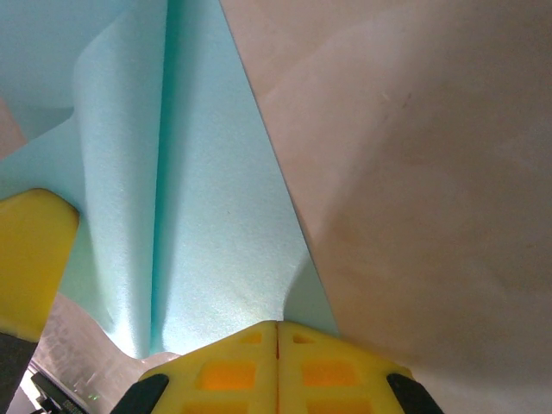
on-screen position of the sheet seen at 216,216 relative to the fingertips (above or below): above
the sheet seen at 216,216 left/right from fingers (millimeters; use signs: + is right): -15
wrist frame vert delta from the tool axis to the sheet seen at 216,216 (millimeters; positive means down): -34
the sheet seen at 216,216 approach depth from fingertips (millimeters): 7
